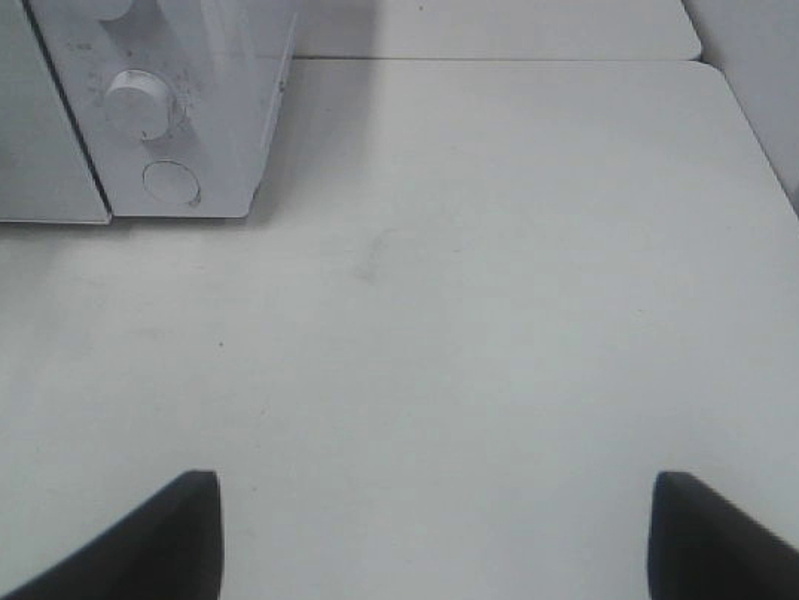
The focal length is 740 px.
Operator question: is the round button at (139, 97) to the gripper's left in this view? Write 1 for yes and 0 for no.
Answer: 1
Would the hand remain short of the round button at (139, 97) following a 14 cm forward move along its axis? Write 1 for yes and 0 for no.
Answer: 1
